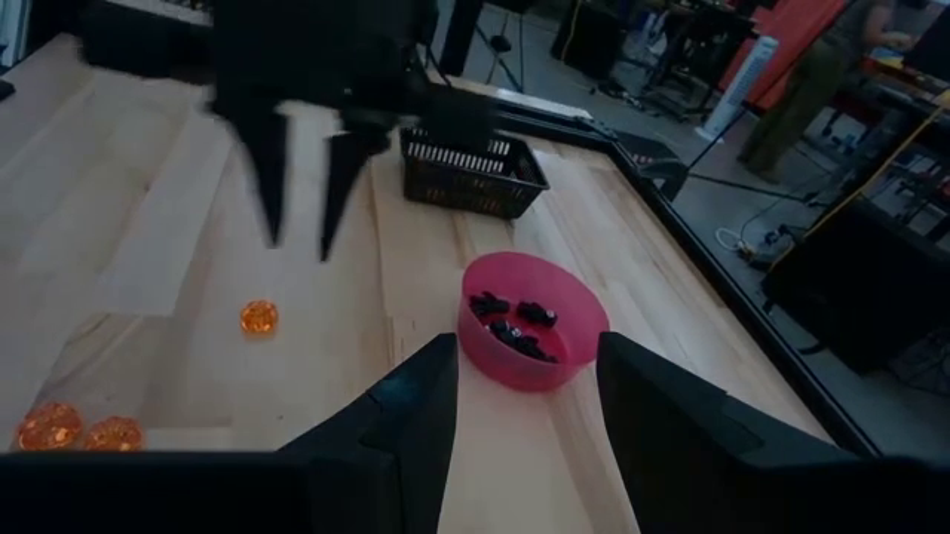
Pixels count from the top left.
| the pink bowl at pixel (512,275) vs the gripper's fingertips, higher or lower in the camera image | higher |
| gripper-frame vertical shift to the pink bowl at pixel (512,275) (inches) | 3.7 down |
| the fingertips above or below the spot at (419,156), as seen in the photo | below |
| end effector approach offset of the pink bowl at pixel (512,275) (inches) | 11.3 |
